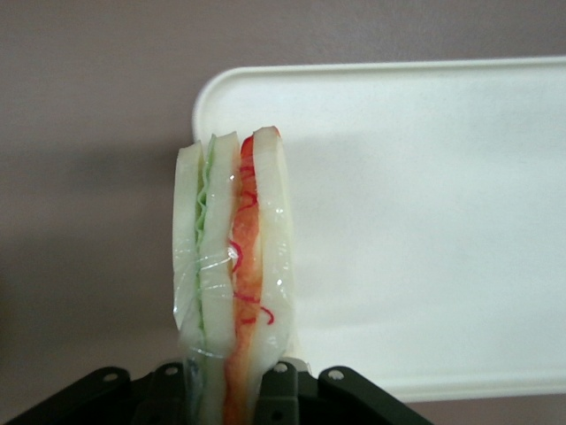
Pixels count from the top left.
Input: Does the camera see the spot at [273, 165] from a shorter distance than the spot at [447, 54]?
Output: yes
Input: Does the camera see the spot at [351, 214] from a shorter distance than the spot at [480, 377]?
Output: yes
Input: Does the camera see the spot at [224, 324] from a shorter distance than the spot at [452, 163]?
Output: yes
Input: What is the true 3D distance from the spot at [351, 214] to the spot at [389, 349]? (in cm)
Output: 12.5
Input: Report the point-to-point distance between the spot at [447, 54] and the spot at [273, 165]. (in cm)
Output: 16.4
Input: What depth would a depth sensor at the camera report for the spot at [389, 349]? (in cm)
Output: 28.8
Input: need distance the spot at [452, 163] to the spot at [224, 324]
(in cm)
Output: 20.2
